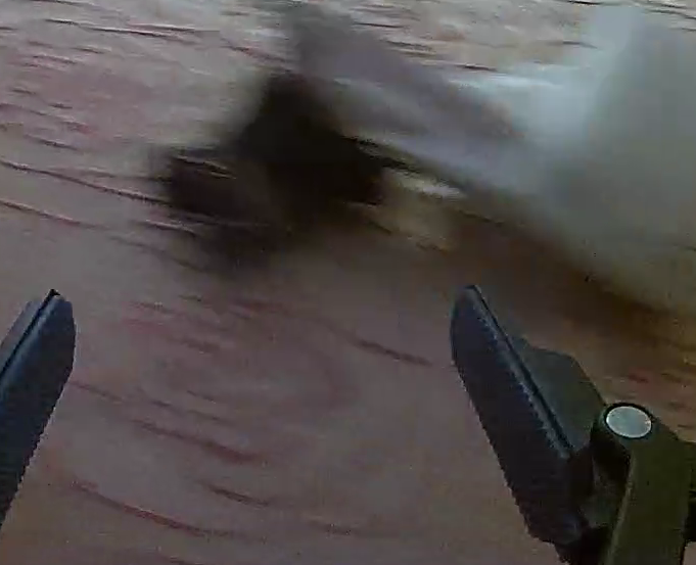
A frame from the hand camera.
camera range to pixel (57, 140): 18.6 centimetres
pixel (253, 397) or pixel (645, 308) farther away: pixel (645, 308)
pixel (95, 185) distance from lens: 17.9 centimetres
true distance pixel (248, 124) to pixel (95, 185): 5.4 centimetres
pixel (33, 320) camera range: 9.8 centimetres
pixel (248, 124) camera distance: 16.4 centimetres
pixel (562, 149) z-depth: 15.9 centimetres
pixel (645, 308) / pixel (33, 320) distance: 17.1 centimetres
